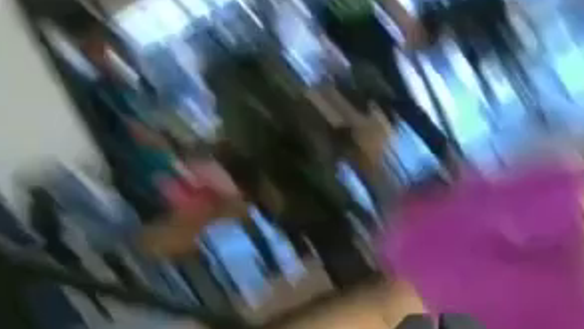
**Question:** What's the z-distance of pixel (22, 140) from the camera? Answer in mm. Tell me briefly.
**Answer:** Pixel (22, 140) has a depth from the camera of 2972 millimetres.

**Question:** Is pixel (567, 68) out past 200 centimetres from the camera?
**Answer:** yep

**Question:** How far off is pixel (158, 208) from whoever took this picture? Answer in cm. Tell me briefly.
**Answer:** The range from the camera to pixel (158, 208) is 216 centimetres.

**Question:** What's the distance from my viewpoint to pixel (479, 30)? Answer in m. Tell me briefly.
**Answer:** The distance between the lens and pixel (479, 30) is 3.67 metres.

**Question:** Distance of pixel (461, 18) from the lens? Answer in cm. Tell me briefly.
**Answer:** Measured from the camera, pixel (461, 18) is 368 centimetres away.

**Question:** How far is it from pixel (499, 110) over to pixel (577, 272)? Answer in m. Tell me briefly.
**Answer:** Taking depth into account, pixel (499, 110) and pixel (577, 272) are 3.44 metres apart.

